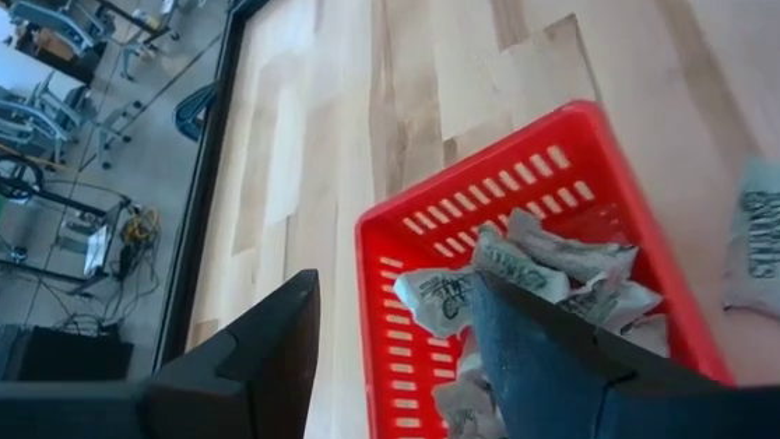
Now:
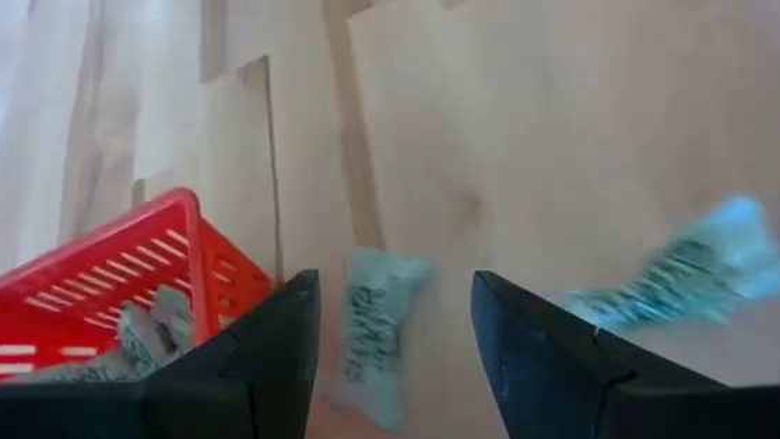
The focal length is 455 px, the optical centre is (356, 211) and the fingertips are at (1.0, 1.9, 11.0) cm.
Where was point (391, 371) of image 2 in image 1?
out of view
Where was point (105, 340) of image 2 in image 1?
[450, 262]
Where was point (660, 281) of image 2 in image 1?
out of view
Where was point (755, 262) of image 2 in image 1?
out of view
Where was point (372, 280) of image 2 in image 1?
[768, 185]
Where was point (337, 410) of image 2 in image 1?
[729, 312]
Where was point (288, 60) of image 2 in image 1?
[600, 14]
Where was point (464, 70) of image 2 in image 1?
out of view
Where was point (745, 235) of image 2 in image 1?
out of view
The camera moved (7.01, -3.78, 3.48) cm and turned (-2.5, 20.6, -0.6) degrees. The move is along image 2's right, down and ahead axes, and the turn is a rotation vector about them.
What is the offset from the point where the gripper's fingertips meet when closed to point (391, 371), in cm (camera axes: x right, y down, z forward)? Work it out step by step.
In image 1: out of view, so can't triangulate
Depth by eye ~ 14.4 cm
Right of the camera = (x - centre x) * depth / focal length = (391 - 356) * 14.4 / 455 = 1.1 cm
Down from the camera = (y - centre y) * depth / focal length = (371 - 211) * 14.4 / 455 = 5.1 cm
Offset = (right, down, depth) - fingertips = (1.1, 5.1, 14.4) - (1.0, 1.9, 11.0) = (0.1, 3.2, 3.4) cm
Between the fingers? no
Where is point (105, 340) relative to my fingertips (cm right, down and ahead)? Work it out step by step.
In image 1: (450, 262)
Lens distortion: small
Corrected for the turn = (450, 262) rotated by (2.5, -20.6, 0.6) degrees = (284, 242)
Shift in x = 284 - 105 = 179 px
Pixels from centre = 284 - 356 = -72 px
Depth = (focal length * move right - pixels from centre * move ahead) / shift = (455 * 7.01 - (-72) * 3.48) / 179 = (3189.55 - (-250.56)) / 179 = 3440.11 / 179 = 19.2 cm
Right of the camera = (x - centre x) * depth / focal length = (105 - 356) * 19.2 / 455 = -10.6 cm
Down from the camera = (y - centre y) * depth / focal length = (340 - 211) * 19.2 / 455 = 5.4 cm
Offset = (right, down, depth) - fingertips = (-10.6, 5.4, 19.2) - (1.0, 1.9, 11.0) = (-11.6, 3.5, 8.2) cm
Between the fingers? no
